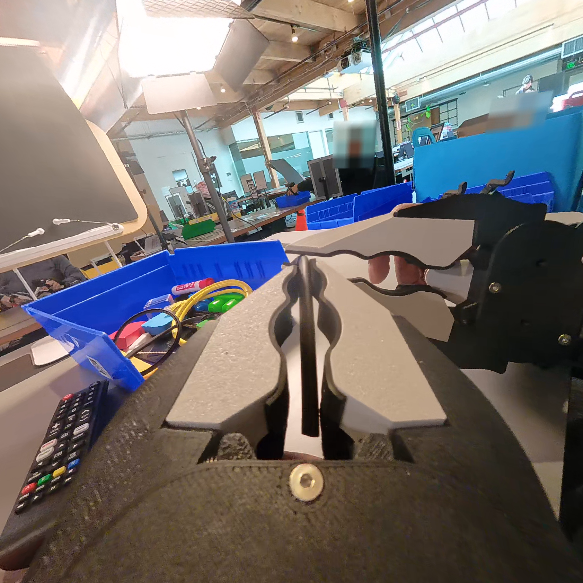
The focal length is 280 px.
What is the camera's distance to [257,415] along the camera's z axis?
0.224ft

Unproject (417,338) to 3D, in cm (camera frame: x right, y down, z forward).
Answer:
(3.9, 1.5, 8.4)

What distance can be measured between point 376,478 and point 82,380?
0.435m

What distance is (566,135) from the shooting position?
577mm

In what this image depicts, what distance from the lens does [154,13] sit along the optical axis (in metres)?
0.442

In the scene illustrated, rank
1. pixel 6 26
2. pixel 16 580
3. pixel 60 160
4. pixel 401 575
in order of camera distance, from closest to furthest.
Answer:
pixel 401 575 → pixel 16 580 → pixel 60 160 → pixel 6 26

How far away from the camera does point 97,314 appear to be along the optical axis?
1.447 feet

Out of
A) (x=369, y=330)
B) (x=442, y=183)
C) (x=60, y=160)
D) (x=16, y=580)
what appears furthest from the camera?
(x=442, y=183)

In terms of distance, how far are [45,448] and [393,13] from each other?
716.4 centimetres

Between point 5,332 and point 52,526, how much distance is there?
1.726 m

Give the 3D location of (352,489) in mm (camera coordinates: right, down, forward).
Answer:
(11, 35, 48)

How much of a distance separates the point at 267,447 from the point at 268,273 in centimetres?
23.1

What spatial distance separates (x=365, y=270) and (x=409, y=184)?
22.03 inches

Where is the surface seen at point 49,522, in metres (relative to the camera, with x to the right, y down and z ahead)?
(-0.146, 0.141, 0.176)

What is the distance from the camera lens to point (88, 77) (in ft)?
12.303

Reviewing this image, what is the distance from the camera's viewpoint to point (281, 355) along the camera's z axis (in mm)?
82

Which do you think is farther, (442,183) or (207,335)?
(442,183)

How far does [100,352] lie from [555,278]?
1.089 ft

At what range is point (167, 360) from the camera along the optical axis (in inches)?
3.19

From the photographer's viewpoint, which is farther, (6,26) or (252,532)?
(6,26)

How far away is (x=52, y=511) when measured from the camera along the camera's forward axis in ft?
0.596

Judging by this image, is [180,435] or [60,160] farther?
[60,160]

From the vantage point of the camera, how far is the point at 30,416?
12.88 inches
